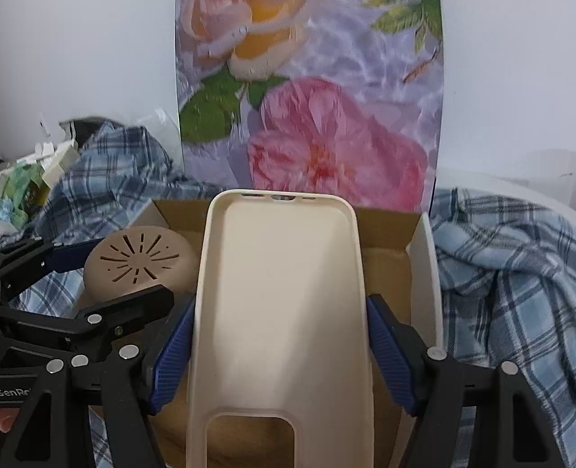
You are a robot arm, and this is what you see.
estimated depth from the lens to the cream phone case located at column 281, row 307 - 11.1 cm
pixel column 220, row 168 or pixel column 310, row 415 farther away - pixel column 220, row 168
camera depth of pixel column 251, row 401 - 9.1 cm
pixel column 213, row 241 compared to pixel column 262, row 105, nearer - pixel column 213, row 241
